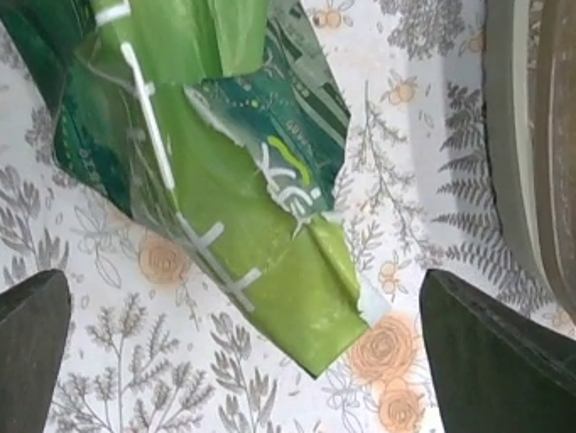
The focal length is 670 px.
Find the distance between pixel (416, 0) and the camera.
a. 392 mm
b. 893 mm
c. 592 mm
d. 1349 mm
a

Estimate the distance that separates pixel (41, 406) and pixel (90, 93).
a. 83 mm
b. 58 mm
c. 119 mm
c

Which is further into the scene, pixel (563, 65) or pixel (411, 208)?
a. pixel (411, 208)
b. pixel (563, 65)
a

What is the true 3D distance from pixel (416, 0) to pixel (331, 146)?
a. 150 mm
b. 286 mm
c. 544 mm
a

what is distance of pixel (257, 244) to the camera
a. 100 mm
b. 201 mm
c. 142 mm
b

